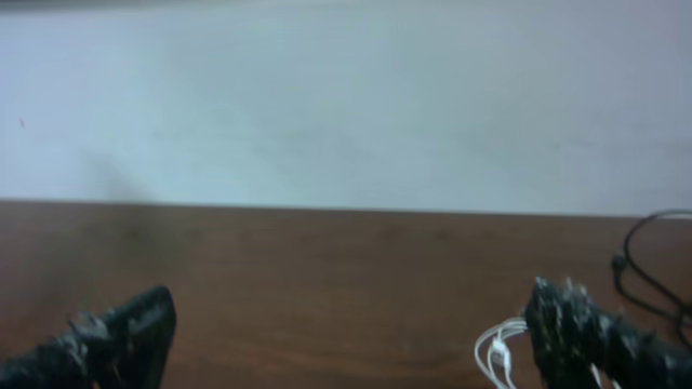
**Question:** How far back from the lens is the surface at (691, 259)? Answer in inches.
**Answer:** About 19.7in from the camera.

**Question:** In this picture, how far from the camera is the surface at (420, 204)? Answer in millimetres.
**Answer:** 648mm, roughly.

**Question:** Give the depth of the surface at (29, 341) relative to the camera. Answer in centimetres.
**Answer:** Close to 40.1cm.

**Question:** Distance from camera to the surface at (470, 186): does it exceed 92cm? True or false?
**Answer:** false

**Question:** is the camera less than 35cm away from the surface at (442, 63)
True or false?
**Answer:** false

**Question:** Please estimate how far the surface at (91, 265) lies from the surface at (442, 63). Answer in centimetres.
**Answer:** My estimate is 62.3cm.

